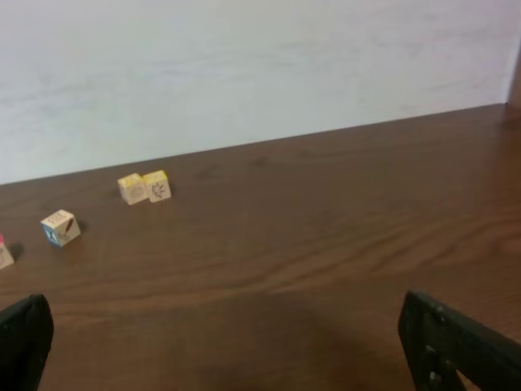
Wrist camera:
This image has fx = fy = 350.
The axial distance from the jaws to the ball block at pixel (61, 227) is 287 millimetres.
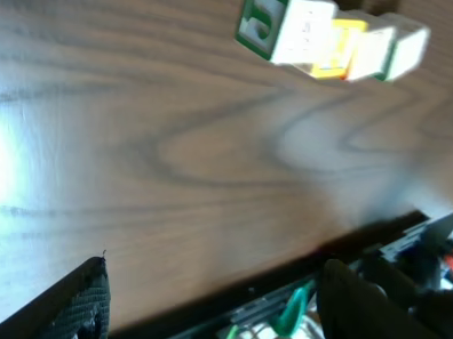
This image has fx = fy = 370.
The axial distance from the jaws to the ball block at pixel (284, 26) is 93 millimetres.
